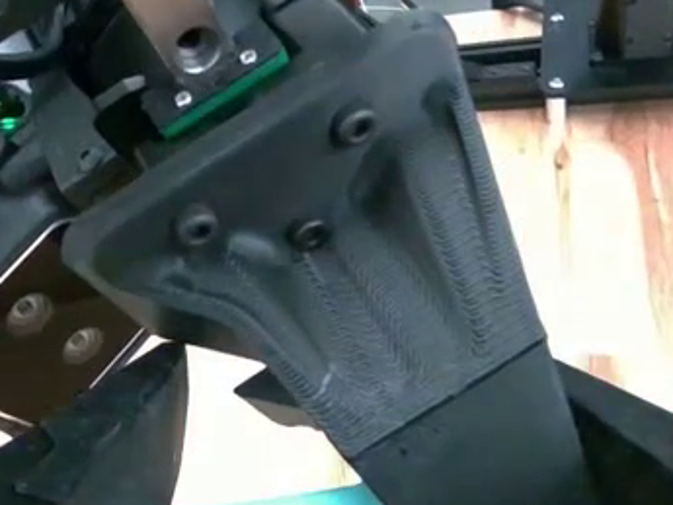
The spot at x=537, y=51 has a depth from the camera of forty-eight centimetres.
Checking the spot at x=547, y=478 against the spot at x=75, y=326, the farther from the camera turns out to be the spot at x=75, y=326.
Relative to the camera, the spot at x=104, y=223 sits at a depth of seven centimetres.
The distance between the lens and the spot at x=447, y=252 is eight centimetres.
